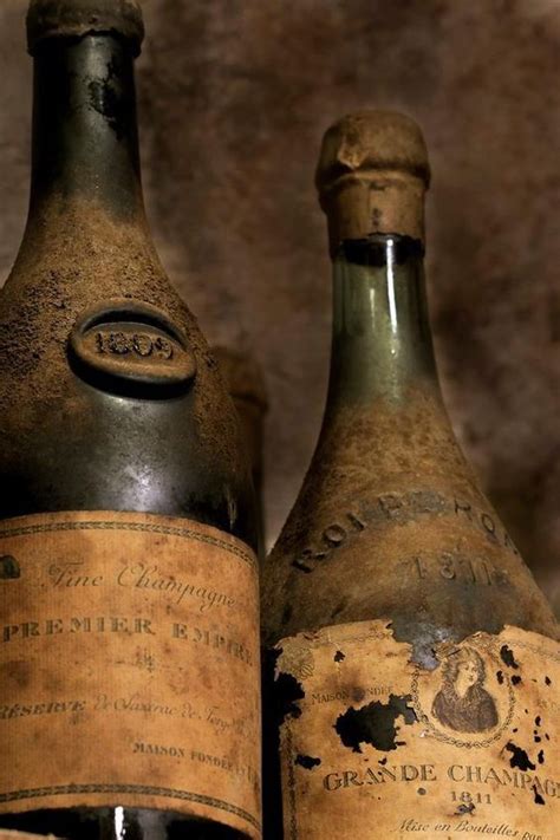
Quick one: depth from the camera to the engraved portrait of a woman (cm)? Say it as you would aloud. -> ninety-seven centimetres
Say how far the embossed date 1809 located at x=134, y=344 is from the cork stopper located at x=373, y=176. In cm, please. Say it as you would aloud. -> seventeen centimetres
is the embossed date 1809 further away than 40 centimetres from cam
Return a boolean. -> true
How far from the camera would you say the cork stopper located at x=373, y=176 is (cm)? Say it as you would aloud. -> one hundred eight centimetres
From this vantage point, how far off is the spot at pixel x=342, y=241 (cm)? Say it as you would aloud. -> one hundred nine centimetres
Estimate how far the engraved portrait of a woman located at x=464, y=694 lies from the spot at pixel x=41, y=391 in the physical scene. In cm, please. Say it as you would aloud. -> sixteen centimetres
